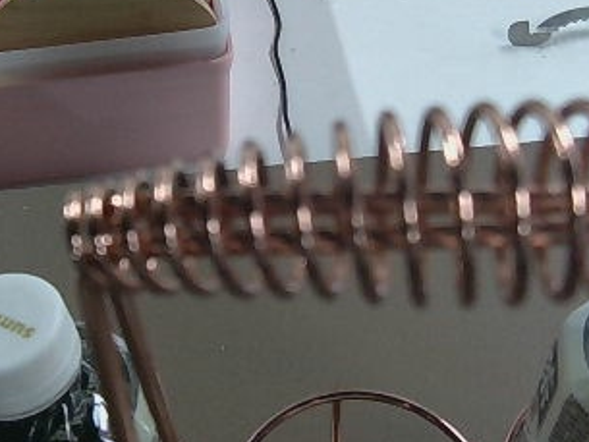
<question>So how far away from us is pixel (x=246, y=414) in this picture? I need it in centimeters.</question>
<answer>43 centimeters</answer>
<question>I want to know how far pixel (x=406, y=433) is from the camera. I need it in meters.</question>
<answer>0.42 meters</answer>
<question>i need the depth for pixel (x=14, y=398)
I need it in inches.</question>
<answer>8 inches</answer>
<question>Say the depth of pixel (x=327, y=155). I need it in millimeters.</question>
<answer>670 millimeters</answer>
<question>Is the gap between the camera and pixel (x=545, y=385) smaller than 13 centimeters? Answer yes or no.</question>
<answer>no</answer>
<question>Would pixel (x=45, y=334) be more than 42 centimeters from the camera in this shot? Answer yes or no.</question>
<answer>no</answer>
